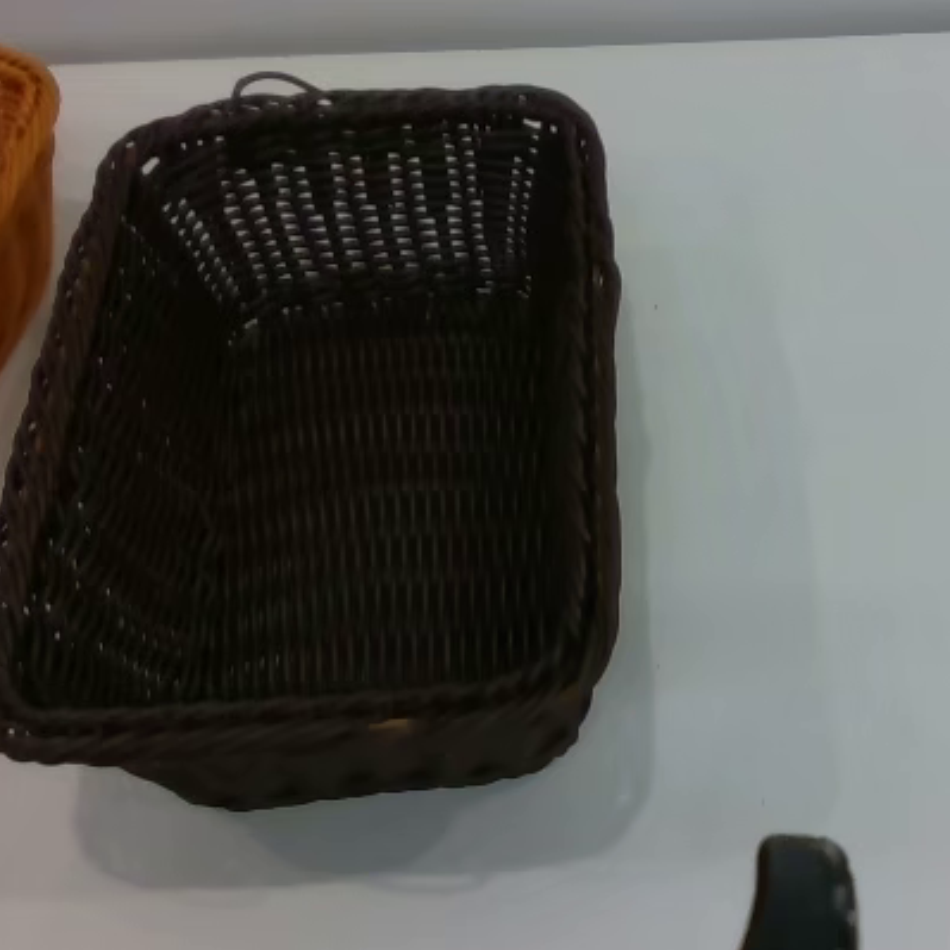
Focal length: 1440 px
the brown basket at (x=301, y=563) width, estimated ... 207 mm.
the brown basket at (x=301, y=563) distance from lens ... 578 mm.
